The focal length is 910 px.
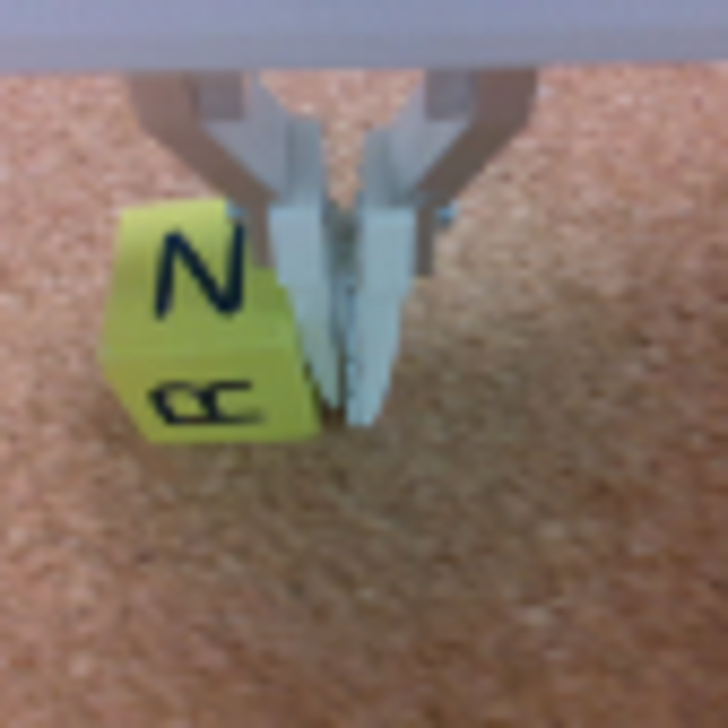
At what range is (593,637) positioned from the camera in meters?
0.15

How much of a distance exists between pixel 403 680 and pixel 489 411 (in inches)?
2.15

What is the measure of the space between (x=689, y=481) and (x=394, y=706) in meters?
0.07

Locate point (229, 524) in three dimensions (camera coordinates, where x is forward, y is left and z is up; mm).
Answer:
(173, 27, -30)

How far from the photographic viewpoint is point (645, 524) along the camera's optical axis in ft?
0.54

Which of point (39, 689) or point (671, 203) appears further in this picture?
point (671, 203)

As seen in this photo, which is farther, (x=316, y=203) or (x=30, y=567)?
(x=316, y=203)

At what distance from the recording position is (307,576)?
0.17 metres

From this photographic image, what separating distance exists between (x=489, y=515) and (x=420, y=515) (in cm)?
1.3

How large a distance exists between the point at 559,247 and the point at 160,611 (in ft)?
0.37

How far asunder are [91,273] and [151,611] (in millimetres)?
84

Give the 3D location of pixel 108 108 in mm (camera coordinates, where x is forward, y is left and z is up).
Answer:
(241, 69, 68)

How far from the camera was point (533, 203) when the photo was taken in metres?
0.21

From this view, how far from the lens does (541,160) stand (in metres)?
0.22

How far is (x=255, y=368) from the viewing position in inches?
8.17

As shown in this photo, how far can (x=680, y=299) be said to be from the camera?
0.631 ft

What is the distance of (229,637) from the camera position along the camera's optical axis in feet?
0.53

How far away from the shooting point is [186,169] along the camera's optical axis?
227mm

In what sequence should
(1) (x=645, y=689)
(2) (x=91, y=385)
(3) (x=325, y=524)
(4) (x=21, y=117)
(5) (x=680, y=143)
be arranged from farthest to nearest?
(4) (x=21, y=117) → (5) (x=680, y=143) → (2) (x=91, y=385) → (3) (x=325, y=524) → (1) (x=645, y=689)

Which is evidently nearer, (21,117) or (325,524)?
(325,524)

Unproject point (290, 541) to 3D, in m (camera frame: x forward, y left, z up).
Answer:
(0.170, 0.015, -0.033)

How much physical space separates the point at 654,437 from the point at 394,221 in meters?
0.07

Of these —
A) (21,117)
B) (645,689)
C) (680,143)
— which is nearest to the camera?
(645,689)
